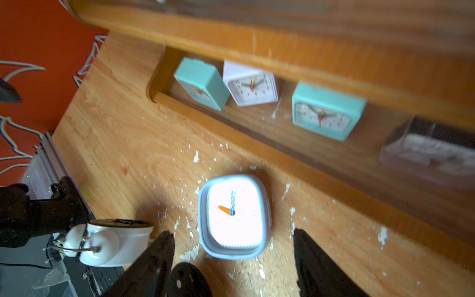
Own-frame vertical gripper shift toward the light-blue square alarm clock at <327, 111> - Up
the light-blue square alarm clock at <327, 111> forward separation from the gripper tips along the gripper's pointing direction - 94 mm
the light-blue square alarm clock at <327, 111> side-to-side offset from the gripper axis - Right 90 mm
